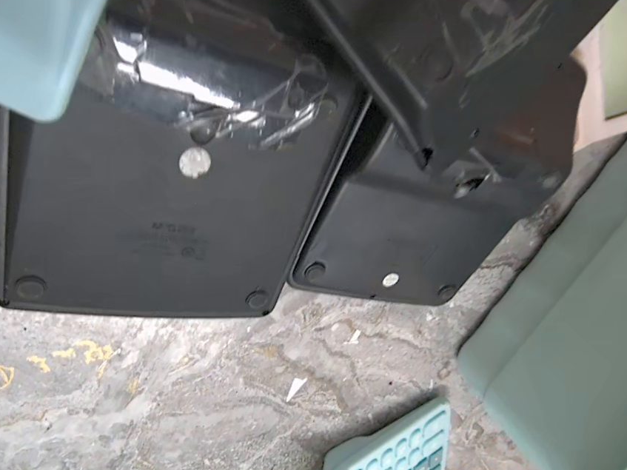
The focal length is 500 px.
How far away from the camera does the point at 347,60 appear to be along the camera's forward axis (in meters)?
0.18

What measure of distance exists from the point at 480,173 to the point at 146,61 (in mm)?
151

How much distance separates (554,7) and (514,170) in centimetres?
7.3

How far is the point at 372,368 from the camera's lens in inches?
13.33

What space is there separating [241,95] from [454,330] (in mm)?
248

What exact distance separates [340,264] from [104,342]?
124 millimetres

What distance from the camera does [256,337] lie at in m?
0.28

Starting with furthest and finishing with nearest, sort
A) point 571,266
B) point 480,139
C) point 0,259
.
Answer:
point 571,266
point 480,139
point 0,259

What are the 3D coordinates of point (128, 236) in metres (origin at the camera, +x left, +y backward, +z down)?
(0.075, -0.199, 0.002)

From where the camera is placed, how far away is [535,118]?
24.2cm

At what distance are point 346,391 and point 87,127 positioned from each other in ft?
0.78

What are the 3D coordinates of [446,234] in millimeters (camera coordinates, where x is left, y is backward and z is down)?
(-69, -268, 2)

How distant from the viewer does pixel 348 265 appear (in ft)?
0.86

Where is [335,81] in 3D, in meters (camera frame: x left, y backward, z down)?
(-0.007, -0.192, -0.051)

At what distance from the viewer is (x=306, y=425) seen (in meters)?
0.33

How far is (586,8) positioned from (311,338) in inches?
7.79

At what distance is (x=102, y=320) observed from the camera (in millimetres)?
232

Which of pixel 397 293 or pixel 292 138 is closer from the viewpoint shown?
pixel 292 138

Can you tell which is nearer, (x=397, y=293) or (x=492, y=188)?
(x=492, y=188)

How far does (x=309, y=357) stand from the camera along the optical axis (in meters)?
0.30

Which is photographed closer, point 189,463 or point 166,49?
point 166,49

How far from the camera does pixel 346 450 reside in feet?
1.15

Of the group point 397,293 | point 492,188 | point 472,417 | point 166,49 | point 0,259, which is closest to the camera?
point 166,49
